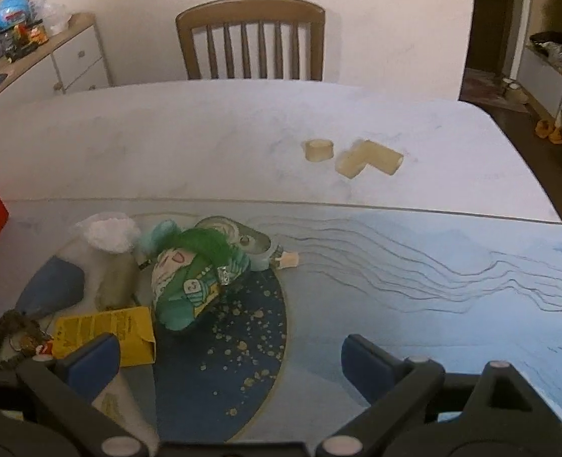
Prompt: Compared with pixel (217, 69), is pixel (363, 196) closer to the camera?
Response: Yes.

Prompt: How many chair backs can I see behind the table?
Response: Just one

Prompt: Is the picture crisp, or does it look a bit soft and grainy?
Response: A bit soft and grainy

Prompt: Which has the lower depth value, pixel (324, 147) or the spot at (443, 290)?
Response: The spot at (443, 290).

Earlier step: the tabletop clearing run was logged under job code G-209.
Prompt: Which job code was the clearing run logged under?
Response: The clearing run was logged under job code G-209.

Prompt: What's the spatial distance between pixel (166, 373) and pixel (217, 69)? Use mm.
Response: Approx. 1088 millimetres.

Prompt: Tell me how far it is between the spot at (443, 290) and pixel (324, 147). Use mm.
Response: Approx. 201 millimetres.

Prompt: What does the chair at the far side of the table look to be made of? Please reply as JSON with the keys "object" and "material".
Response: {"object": "chair", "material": "wood"}

